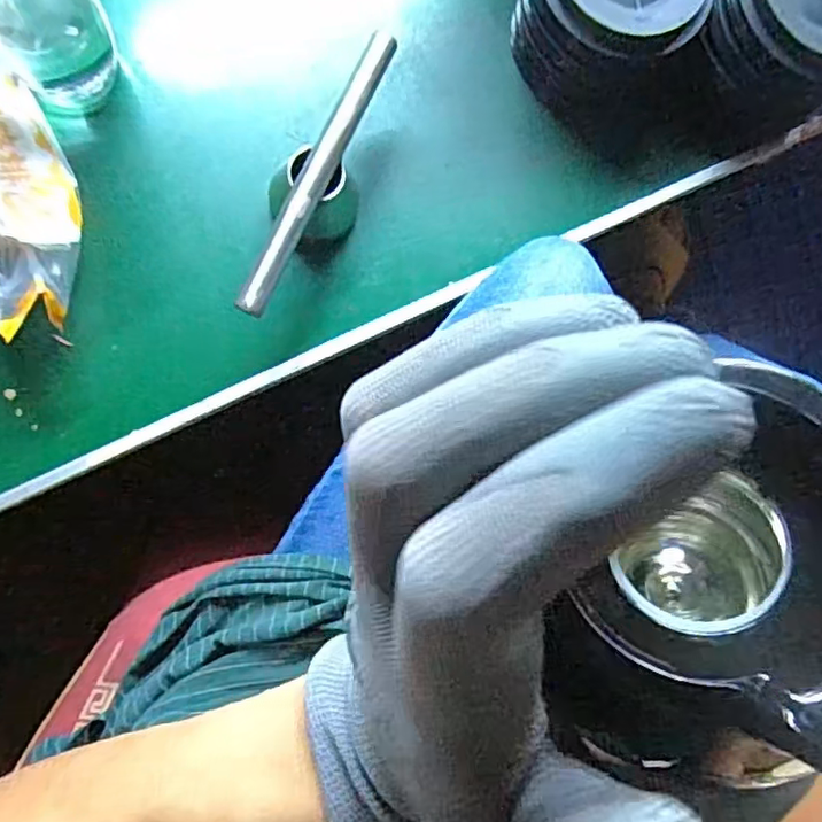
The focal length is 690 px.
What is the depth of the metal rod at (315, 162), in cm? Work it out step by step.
Edges: (388, 32), (244, 313)
True size ≈ 20.4 cm
Apparent size = √((388 − 244)² + (313 − 32)²) = 316 px
Distance = focal length × true size / apparent size = 690 × 20.4 / 316 = 44.5 cm
